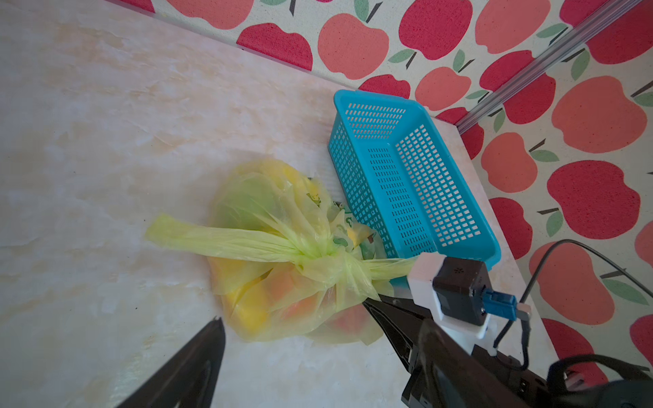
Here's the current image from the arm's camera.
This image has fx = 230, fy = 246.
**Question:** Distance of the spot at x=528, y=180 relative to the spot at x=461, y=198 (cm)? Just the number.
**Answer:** 39.2

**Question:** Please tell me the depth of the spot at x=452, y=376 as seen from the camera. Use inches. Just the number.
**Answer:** 2.8

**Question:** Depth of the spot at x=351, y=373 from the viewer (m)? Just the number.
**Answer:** 0.322

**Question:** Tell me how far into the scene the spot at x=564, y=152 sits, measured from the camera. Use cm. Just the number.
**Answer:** 61.2

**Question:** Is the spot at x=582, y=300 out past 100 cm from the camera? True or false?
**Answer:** false

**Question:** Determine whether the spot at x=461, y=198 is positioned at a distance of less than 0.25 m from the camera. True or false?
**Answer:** false

